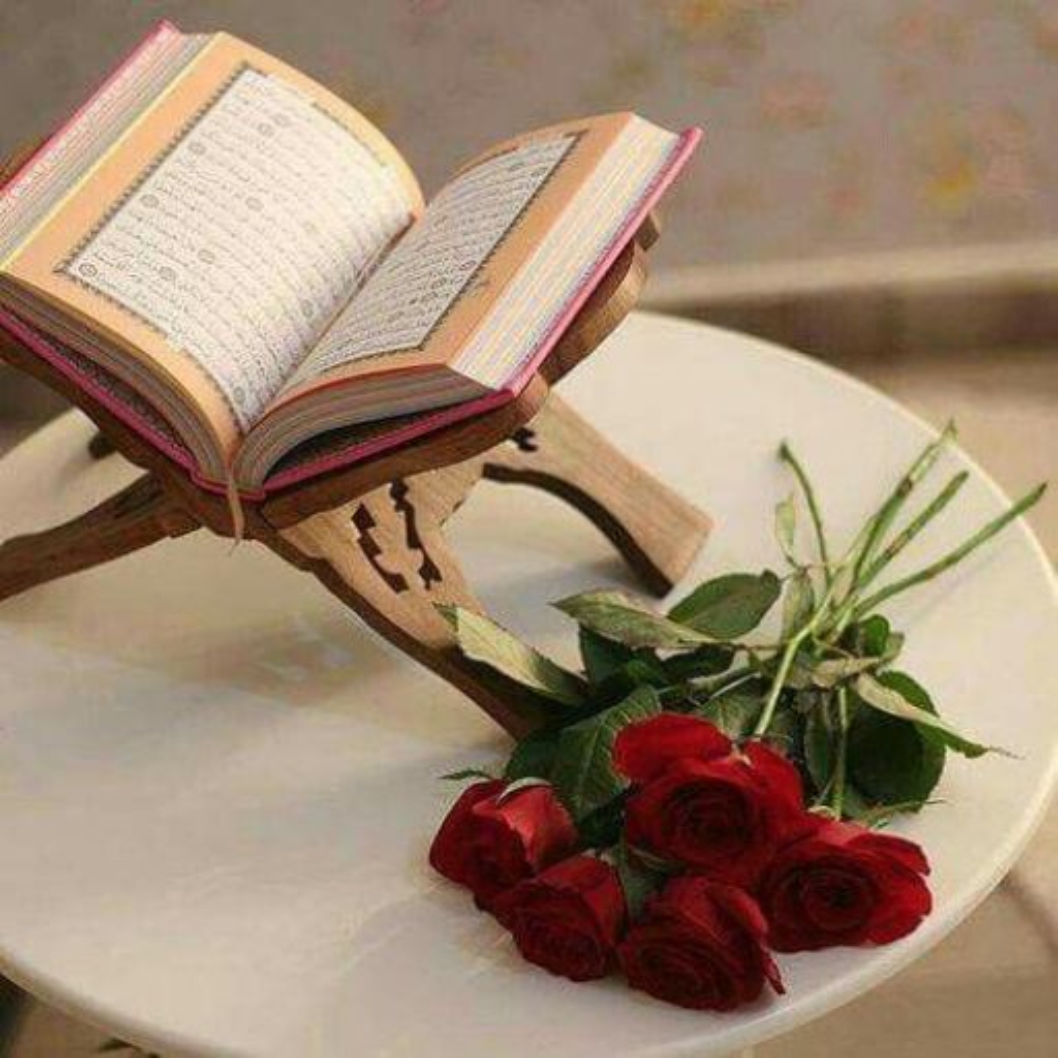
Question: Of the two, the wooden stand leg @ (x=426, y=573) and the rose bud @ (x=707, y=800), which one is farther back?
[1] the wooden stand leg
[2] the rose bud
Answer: [1]

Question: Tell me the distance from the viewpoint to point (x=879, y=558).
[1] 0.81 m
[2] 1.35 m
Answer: [2]

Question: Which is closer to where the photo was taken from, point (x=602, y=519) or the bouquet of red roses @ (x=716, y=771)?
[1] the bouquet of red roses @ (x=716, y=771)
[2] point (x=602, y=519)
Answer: [1]

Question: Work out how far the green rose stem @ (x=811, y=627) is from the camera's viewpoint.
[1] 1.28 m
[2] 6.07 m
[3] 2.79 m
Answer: [1]

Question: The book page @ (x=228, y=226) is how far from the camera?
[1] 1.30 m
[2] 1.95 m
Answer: [1]

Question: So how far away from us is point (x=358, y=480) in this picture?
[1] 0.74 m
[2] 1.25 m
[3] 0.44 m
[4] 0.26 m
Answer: [2]

